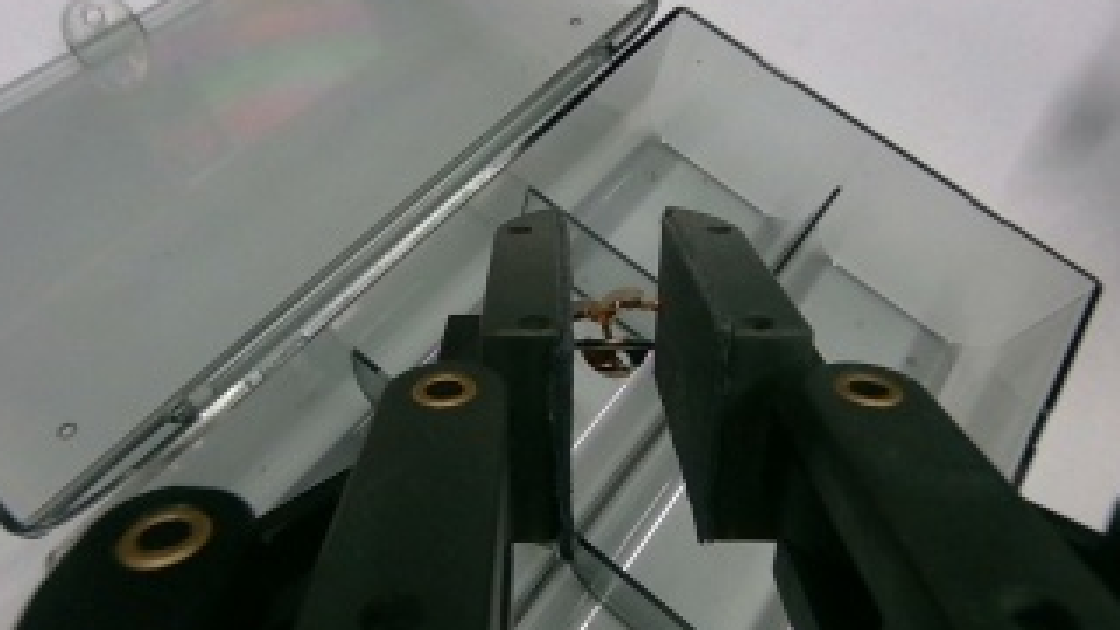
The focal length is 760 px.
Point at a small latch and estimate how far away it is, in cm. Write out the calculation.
Position in the image: (106, 36)
Edge pixels: (84, 63), (131, 15)
Apparent size = sqrt((131 - 84)^2 + (63 - 15)^2) = 67 px
Physical size: about 2.0 cm
Distance = focal length * physical size / apparent size = 760 * 2.0 / 67 = 22.7 cm
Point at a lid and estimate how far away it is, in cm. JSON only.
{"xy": [78, 250], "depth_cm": 18.7}
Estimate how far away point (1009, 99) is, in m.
0.272
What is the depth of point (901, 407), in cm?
7.3
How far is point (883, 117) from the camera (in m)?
0.257
